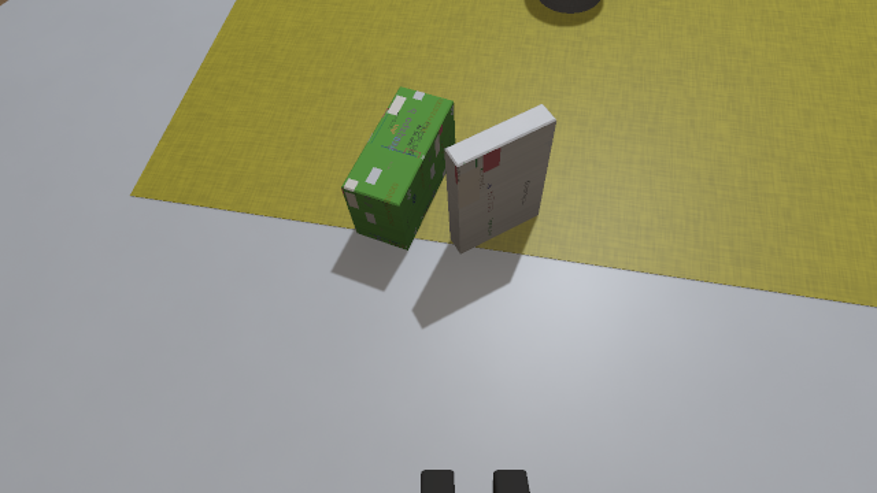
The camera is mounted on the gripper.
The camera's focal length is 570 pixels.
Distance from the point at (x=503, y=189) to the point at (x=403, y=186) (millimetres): 49 millimetres
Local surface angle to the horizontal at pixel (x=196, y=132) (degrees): 0°
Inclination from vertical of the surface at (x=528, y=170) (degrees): 0°
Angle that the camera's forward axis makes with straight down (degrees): 29°
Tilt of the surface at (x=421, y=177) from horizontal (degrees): 89°
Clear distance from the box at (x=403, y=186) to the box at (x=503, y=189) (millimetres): 19 millimetres
